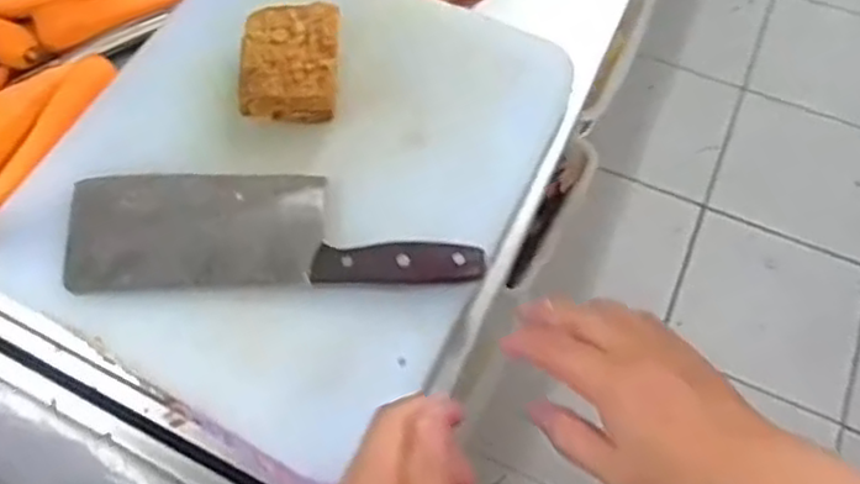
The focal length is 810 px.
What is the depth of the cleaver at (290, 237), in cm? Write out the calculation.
Opposite edges: (65, 251), (484, 251)
Real size: about 30.3 cm
Size in pixels = 484 - 65 = 419 px
Depth = focal length * real size / size in pixels = 810 * 30.3 / 419 = 58.6 cm
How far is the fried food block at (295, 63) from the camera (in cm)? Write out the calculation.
Opposite edges: (288, 4), (288, 123)
Real size: about 9.5 cm
Size in pixels = 123 - 4 = 119 px
Depth = focal length * real size / size in pixels = 810 * 9.5 / 119 = 64.7 cm
